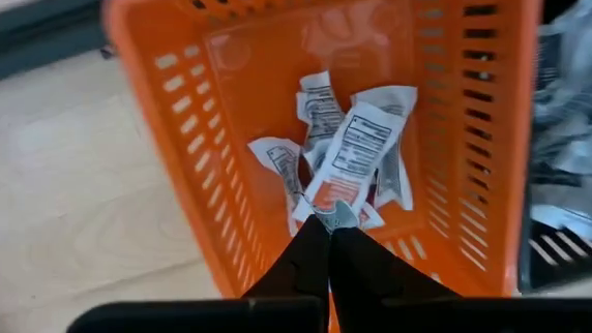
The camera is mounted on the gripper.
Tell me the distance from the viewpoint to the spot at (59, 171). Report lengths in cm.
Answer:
~15.3 cm.
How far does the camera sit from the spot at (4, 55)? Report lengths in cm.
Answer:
~11.9 cm.
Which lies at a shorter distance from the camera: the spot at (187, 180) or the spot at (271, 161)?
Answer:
The spot at (187, 180).
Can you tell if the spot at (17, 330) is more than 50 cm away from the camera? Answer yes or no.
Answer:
No.
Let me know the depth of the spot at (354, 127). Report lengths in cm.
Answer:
~14.1 cm.
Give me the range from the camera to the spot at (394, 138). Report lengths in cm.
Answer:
~14.6 cm.
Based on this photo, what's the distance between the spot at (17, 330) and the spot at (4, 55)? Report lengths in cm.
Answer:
~16.5 cm.
